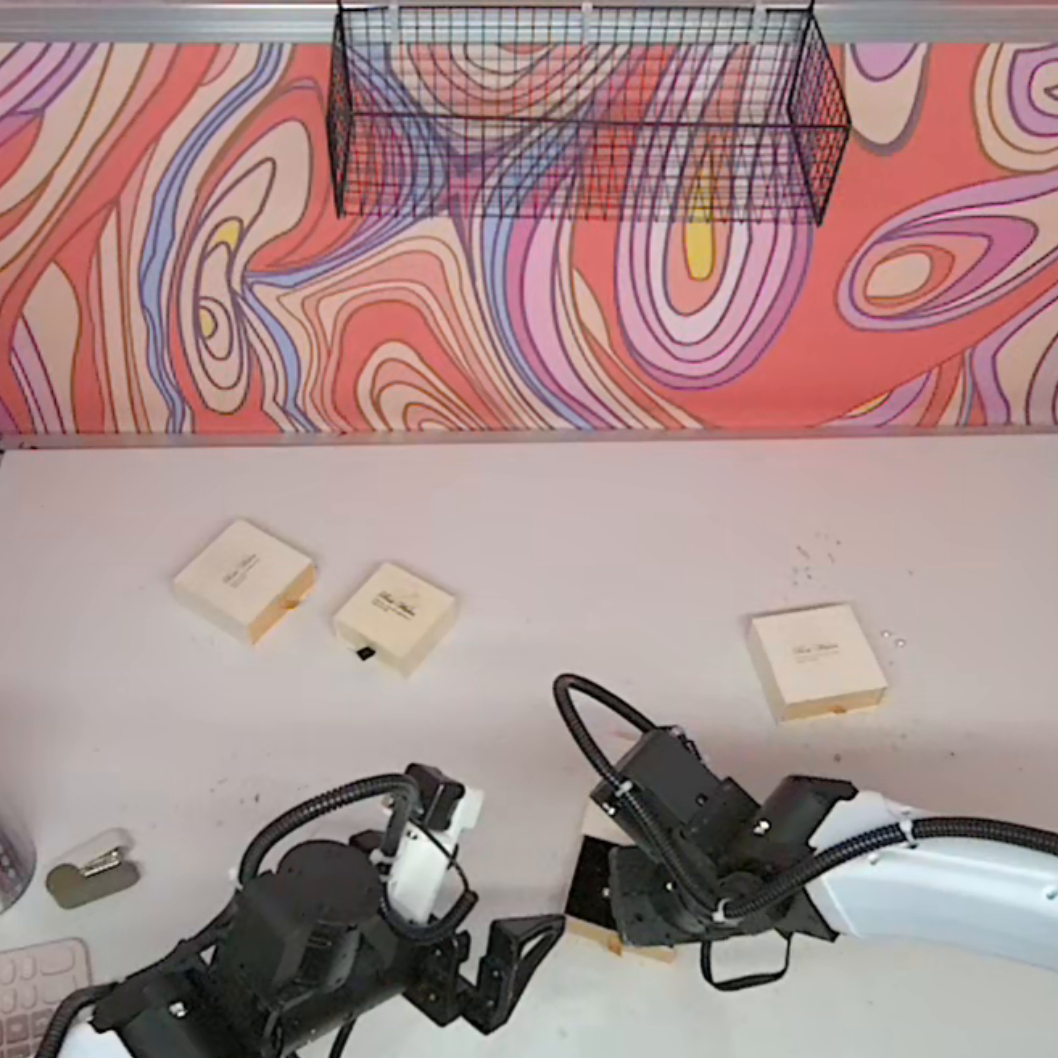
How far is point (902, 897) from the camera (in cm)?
57.3
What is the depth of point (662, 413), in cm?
124.6
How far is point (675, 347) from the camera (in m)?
1.186
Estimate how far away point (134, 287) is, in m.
1.116
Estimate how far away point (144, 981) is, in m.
0.624
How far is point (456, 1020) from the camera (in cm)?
70.4
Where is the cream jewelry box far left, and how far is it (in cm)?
(248, 577), 106.5 cm
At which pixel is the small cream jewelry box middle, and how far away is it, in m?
(393, 615), 1.043 m
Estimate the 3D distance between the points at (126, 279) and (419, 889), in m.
0.684
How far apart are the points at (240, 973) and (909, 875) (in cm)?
34.2
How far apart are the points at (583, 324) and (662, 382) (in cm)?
11.4
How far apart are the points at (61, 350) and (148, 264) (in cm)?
14.4
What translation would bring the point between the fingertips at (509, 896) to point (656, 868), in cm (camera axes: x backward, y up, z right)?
-1.3, 1.5, 10.0
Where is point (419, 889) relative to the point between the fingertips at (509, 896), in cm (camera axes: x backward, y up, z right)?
9.4, 3.1, -5.5
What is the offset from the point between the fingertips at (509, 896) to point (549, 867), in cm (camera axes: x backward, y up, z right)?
-12.8, -1.5, 3.3
